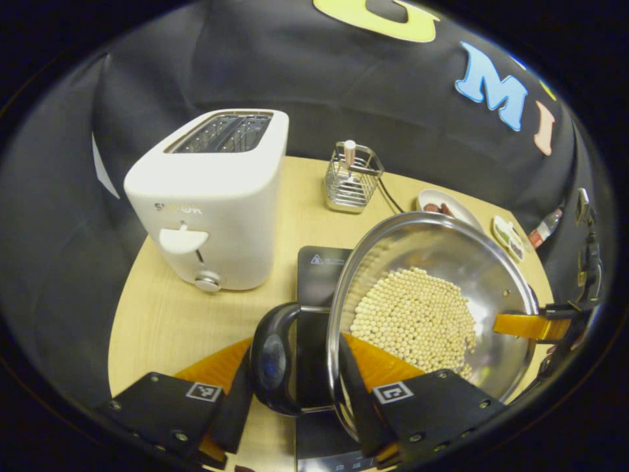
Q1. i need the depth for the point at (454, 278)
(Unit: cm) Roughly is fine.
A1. approx. 23 cm

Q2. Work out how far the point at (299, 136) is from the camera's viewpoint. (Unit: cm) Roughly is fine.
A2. approx. 44 cm

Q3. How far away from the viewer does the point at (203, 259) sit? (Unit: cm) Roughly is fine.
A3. approx. 17 cm

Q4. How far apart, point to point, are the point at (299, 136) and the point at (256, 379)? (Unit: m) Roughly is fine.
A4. approx. 0.51 m

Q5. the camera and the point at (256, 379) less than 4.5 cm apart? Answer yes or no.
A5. no

